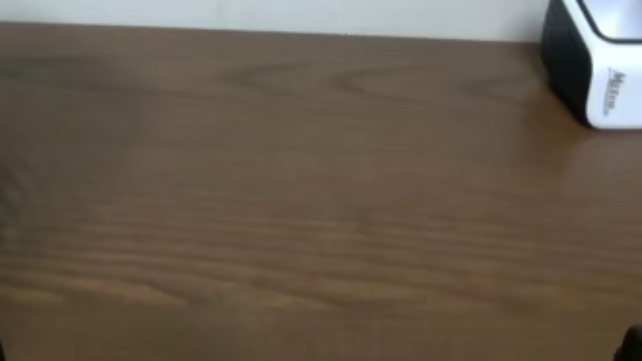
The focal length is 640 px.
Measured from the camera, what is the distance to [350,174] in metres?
0.419

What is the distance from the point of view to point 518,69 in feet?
1.857

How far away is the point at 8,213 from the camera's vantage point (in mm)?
361

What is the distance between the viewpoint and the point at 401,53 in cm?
57.3

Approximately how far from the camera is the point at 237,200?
388 mm

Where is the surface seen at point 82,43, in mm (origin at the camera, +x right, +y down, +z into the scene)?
(-209, -120, 542)

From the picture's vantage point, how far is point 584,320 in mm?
333

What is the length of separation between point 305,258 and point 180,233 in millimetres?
73

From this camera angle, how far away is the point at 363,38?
1.950 feet

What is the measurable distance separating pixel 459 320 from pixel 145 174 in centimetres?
21.0

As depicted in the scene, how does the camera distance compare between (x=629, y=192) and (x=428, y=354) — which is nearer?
(x=428, y=354)

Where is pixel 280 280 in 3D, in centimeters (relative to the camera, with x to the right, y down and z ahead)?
(-2.2, 5.2, 33.9)

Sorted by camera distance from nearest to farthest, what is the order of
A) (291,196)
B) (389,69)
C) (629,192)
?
(291,196) → (629,192) → (389,69)

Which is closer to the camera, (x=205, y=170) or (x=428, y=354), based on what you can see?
(x=428, y=354)

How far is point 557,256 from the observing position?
0.371 m

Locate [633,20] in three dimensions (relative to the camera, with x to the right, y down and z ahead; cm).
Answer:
(23.6, -12.1, 47.5)

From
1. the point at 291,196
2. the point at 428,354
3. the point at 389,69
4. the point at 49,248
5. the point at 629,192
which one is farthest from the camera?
the point at 389,69

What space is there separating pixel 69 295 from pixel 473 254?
0.219m

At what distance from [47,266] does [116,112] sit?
0.156 m

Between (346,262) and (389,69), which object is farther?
(389,69)

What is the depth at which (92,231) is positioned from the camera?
0.357m

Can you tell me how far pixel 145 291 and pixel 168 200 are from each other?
7.3 centimetres

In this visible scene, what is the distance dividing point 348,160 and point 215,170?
3.53 inches
